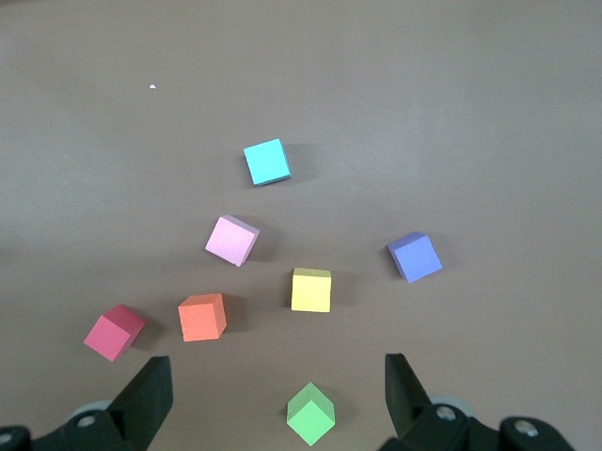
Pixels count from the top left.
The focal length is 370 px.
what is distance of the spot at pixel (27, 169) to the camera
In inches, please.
25

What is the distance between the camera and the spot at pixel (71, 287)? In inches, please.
26

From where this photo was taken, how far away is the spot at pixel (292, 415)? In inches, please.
24

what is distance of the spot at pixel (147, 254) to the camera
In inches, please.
26

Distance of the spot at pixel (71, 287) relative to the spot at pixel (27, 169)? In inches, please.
9

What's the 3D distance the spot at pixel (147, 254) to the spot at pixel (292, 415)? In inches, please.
15

